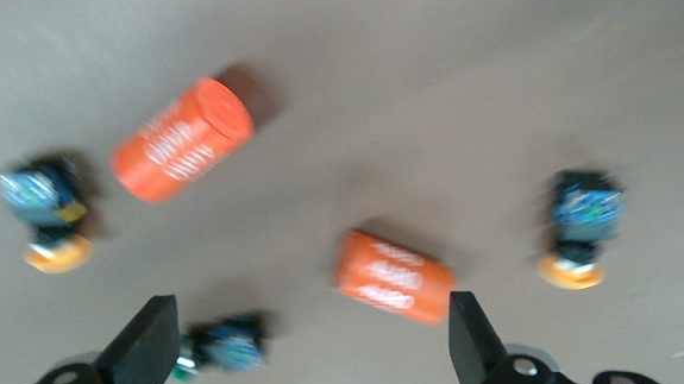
> Measured only along the gripper's pointing direction, how far away from the fingertips is the green-capped button, in inches?
Roughly 7.8 inches
> on the wrist cam picture how far up or down is the green-capped button from where the fingers aim
Measure in inches.
Down by 5.1 inches
> Which side of the fingers is the green-capped button on, and how far over, in inches?
Left by 3.3 inches
